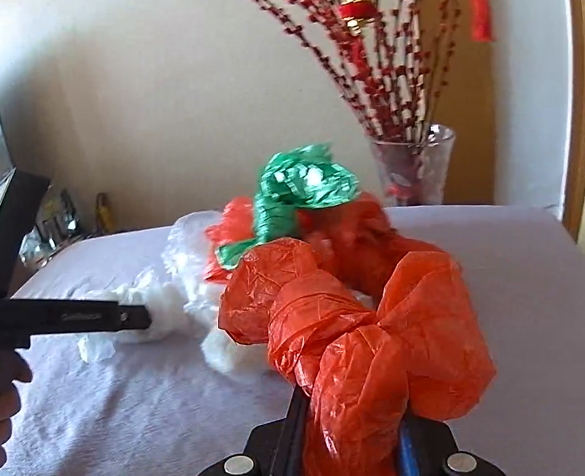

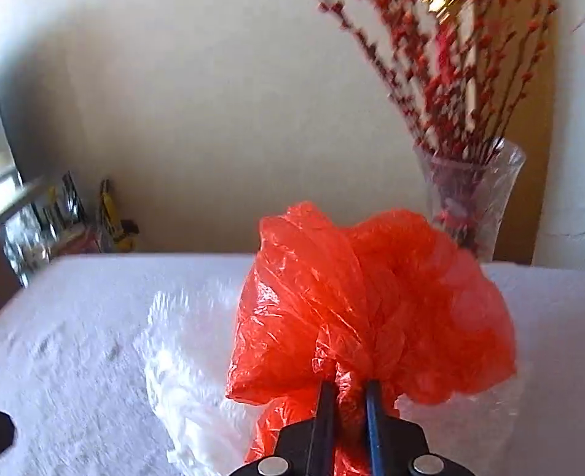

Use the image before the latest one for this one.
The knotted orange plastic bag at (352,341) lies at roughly 10.2 cm from the camera.
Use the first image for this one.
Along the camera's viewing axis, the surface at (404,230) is 35.4 cm out.
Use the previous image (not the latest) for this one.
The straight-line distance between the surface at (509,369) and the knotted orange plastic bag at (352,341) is 14.5 cm.
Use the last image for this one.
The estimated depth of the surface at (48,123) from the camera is 102.7 cm.
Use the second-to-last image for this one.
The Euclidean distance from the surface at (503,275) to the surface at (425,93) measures 33.6 cm.
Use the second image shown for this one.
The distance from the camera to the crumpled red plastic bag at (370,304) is 12.8 cm.
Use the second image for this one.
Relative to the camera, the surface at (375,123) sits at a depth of 75.8 cm.
